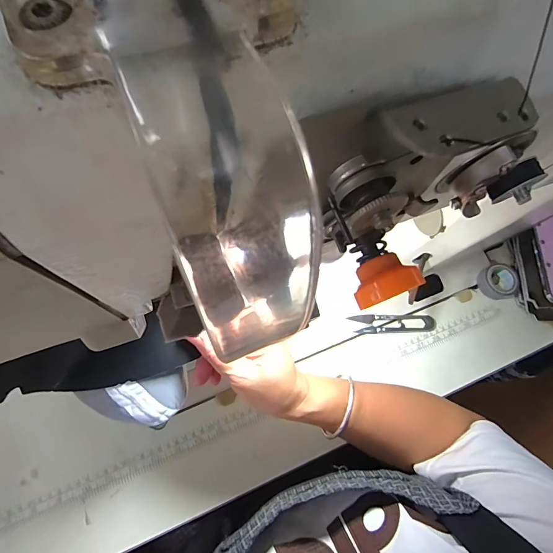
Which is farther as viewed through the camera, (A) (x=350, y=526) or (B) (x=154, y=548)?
(B) (x=154, y=548)

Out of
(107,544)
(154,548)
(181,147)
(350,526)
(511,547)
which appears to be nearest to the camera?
(181,147)

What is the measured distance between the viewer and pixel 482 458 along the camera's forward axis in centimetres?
31.7

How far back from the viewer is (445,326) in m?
0.498

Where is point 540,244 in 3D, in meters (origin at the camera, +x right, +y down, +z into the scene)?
(0.372, -0.045, 0.516)

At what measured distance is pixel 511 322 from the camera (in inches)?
19.67

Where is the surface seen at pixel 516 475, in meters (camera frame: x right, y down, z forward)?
(0.192, 0.160, 0.293)

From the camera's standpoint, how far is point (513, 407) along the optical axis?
2.143 ft

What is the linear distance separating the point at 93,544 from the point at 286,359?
0.289m

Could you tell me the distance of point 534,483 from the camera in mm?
283

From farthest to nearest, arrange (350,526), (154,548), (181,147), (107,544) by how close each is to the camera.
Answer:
1. (154,548)
2. (107,544)
3. (350,526)
4. (181,147)

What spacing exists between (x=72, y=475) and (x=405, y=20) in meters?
0.493

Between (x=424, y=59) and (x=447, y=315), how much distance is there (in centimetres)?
47.9

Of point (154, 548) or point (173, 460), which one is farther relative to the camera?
point (154, 548)

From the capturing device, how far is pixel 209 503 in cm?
40.9

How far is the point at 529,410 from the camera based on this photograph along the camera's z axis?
0.638 meters

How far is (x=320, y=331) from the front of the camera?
497mm

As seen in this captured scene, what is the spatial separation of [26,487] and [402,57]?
512 mm

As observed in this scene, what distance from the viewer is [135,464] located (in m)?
0.410

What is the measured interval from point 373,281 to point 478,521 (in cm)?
24.9

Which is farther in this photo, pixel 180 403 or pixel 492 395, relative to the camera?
pixel 492 395

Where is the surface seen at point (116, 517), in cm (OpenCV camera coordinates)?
(-16.9, 25.6, 38.8)

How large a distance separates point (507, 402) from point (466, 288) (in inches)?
11.39
